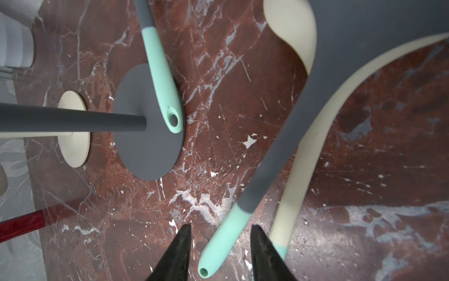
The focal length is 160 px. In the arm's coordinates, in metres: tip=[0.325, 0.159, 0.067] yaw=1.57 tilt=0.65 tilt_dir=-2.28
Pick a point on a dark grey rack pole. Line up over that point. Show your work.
Dark grey rack pole: pixel (59, 118)
Where the gripper would land: (239, 210)
Error right in the image ≈ -0.134 m
Error up in the image ≈ 0.065 m
Image right, in the arm's axes = (cos(yaw), sin(yaw)) = (cos(1.57), sin(1.57)) = (0.001, 1.000)
Image up, in the arm's axes = (-sin(yaw), cos(yaw)) = (-1.000, 0.001)
Move = error right × image right + error up × image up = -0.134 × (0.001, 1.000) + 0.065 × (-1.000, 0.001) = (-0.065, -0.134) m
Target = tip + move = (0.325, 0.159) + (-0.065, -0.134) = (0.260, 0.025) m
Length of the move = √((-0.065)² + (-0.134)²) = 0.149 m
Lined up to begin with (within 0.02 m)? 0.149 ≥ 0.02, so no
